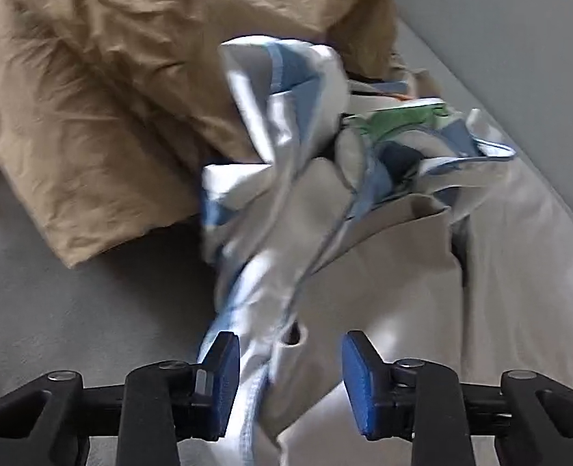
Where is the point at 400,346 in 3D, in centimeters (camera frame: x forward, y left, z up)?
(24.0, -5.5, -5.5)

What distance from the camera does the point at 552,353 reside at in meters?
0.380

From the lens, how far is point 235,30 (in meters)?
0.211

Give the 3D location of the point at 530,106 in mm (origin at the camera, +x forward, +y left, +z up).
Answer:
(612, -324, 167)

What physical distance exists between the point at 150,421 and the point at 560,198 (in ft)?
2.198

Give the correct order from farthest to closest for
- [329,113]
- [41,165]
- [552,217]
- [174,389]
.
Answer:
1. [552,217]
2. [329,113]
3. [41,165]
4. [174,389]

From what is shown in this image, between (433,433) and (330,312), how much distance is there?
0.502ft

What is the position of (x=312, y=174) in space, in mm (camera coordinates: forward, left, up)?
(214, -11, 24)

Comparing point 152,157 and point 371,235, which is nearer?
point 152,157

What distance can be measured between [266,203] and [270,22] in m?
0.096

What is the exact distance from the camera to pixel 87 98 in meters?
0.185

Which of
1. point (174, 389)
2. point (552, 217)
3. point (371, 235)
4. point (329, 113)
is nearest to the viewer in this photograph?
point (174, 389)

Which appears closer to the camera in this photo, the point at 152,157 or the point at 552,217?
the point at 152,157

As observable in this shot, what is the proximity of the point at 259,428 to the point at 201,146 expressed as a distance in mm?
114

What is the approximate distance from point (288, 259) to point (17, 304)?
0.114 m

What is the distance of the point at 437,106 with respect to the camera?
0.286m

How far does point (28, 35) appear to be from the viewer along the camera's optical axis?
0.589 feet

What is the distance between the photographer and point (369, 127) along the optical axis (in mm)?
250

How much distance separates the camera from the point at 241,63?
193 mm

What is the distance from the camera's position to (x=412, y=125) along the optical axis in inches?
10.76

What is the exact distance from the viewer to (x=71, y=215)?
18.0 cm

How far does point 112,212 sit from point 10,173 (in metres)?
0.049

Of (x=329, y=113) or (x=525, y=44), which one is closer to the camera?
(x=329, y=113)
